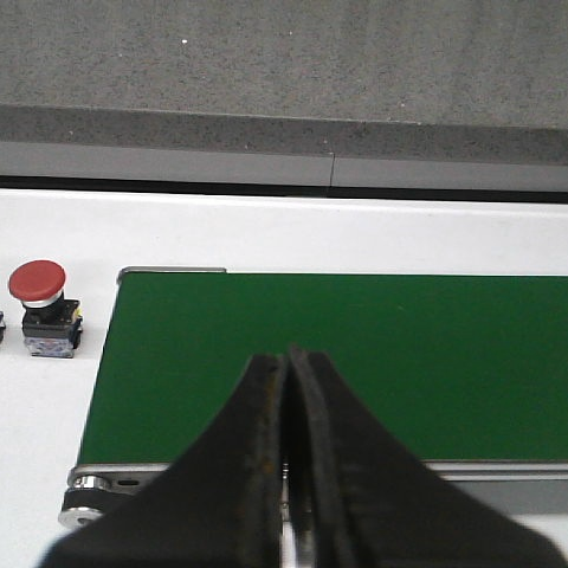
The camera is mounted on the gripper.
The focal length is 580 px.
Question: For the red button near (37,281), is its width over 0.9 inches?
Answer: Yes

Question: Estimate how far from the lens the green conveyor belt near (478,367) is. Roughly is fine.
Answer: About 15 inches

